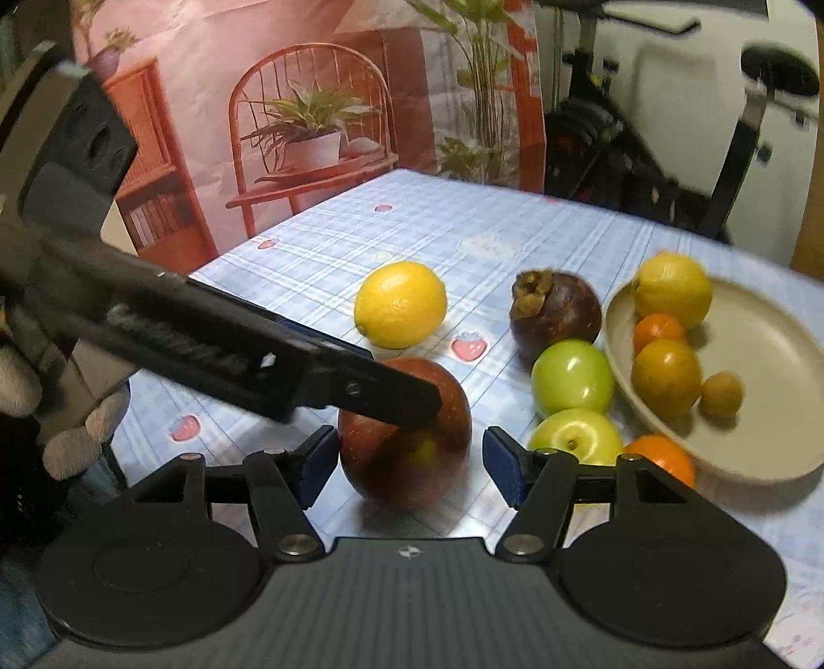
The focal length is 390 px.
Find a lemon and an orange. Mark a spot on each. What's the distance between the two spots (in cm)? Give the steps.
Lemon: pixel (401, 300), depth ≈ 22.2 cm
Orange: pixel (659, 449), depth ≈ 13.4 cm
Difference across the image ≈ 13.1 cm
Depth difference = 22.2 - 13.4 = 8.8 cm
Total distance = √(difference across the image² + depth difference²) = √(13.1² + 8.8²) = 15.8 cm
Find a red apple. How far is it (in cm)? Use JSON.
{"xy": [405, 470], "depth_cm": 12.7}
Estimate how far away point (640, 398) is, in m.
0.17
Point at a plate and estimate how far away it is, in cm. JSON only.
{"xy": [734, 345], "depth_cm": 20.2}
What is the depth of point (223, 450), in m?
0.21
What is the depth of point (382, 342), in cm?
23.3
